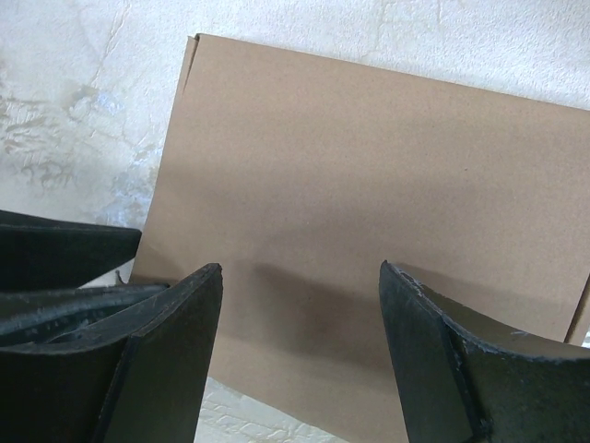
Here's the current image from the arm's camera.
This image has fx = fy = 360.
(1) pointing line of jaws within 0.04m of the paper box at x=310, y=170
[A] No
[B] Yes
Solution: B
(2) What advance is still needed to bring the fingertips level with the paper box at x=310, y=170?
[A] 0.04m
[B] 0.02m
[C] 0.08m
Solution: A
